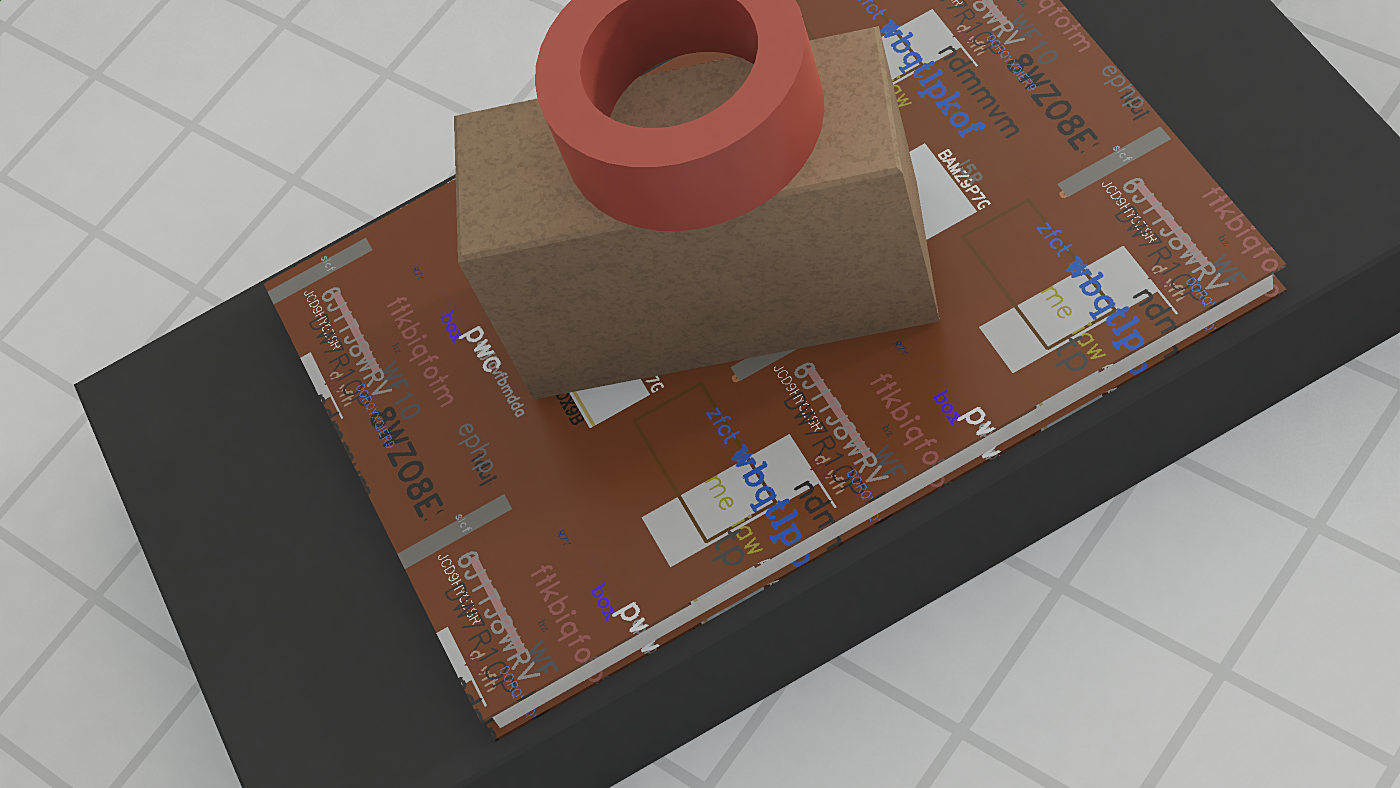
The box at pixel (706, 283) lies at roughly 43 cm from the camera.
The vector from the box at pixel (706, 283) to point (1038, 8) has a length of 10 cm.
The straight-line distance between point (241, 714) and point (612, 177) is 13 cm.
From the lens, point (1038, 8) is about 48 cm away.
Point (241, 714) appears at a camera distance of 45 cm.
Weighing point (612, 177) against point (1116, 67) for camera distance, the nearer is point (612, 177).
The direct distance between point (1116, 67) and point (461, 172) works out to 14 cm.
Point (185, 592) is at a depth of 47 cm.
